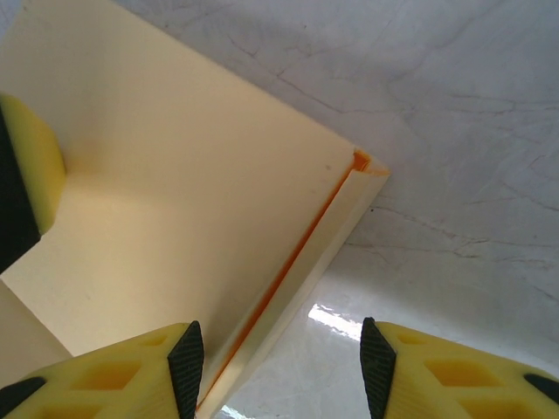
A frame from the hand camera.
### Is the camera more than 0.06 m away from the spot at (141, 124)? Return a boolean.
True

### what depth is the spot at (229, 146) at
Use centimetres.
9.9 cm

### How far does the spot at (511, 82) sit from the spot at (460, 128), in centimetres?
1.8 cm

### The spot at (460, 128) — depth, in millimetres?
110 mm

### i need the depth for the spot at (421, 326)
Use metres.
0.121 m

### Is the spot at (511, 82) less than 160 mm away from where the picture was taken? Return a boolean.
True

